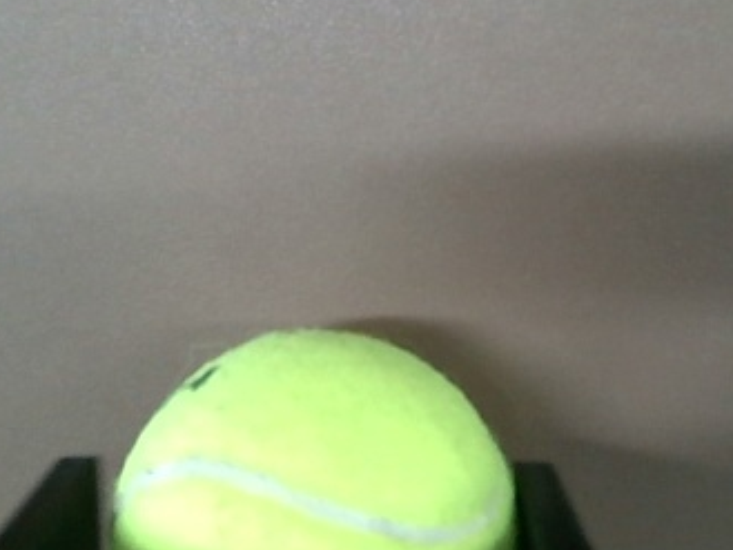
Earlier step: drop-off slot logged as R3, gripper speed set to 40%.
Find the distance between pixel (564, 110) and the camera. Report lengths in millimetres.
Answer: 148 mm.
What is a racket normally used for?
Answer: Hitting balls in sports.
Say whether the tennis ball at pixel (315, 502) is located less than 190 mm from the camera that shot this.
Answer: Yes.
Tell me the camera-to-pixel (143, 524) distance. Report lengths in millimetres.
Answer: 126 mm.
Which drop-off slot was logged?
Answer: The drop-off slot logged was R3.
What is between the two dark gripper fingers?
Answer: Ball
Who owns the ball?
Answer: Can't tell from the photo.
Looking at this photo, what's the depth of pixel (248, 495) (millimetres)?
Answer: 122 mm.
